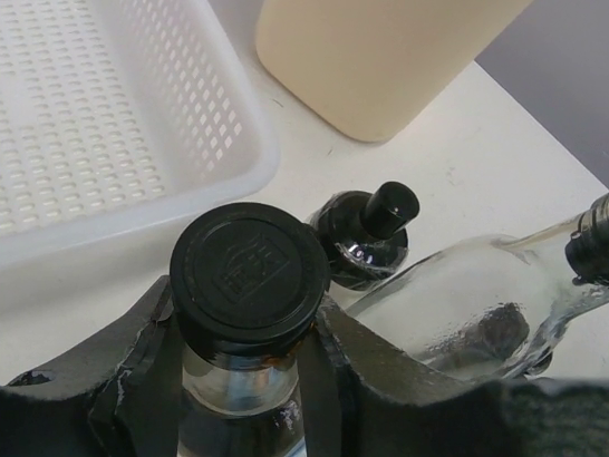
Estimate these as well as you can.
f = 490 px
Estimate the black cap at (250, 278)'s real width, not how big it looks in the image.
Approx. 0.034 metres.
